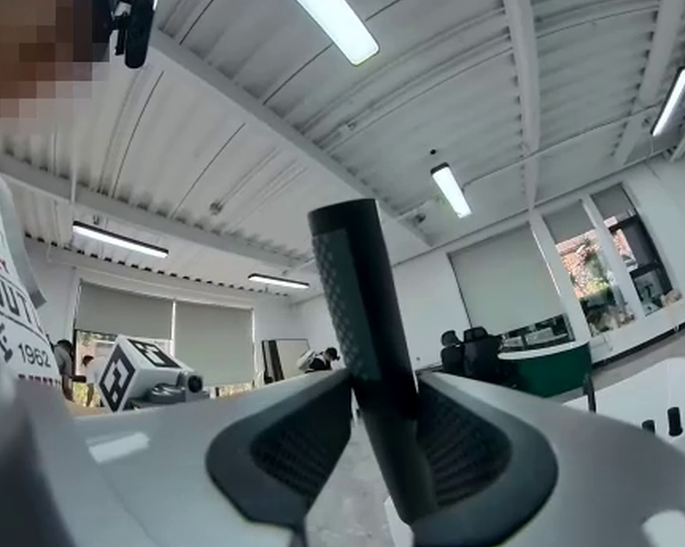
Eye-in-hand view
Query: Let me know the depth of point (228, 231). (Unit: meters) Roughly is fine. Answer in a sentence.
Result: Point (228, 231) appears at a camera distance of 3.0 metres.
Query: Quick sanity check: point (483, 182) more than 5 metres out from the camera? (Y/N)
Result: N
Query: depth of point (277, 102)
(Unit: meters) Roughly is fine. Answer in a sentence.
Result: Point (277, 102) appears at a camera distance of 1.5 metres.
